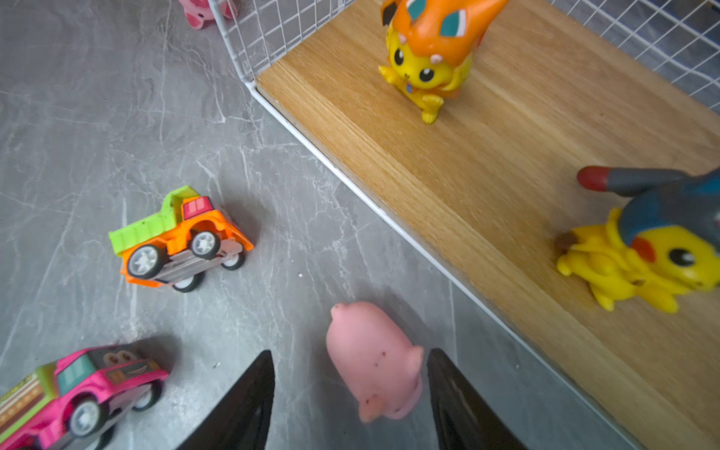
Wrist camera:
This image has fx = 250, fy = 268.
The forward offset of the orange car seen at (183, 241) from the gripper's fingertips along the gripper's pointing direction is 2.7 centimetres.
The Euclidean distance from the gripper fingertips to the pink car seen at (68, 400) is 9.7 centimetres.
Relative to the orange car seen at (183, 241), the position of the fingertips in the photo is lower.
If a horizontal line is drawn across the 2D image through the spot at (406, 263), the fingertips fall below it.
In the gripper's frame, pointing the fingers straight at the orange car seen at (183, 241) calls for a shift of 6.7 centimetres to the left and 3.3 centimetres up.
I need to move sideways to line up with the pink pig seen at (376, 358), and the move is 1.1 centimetres to the right.
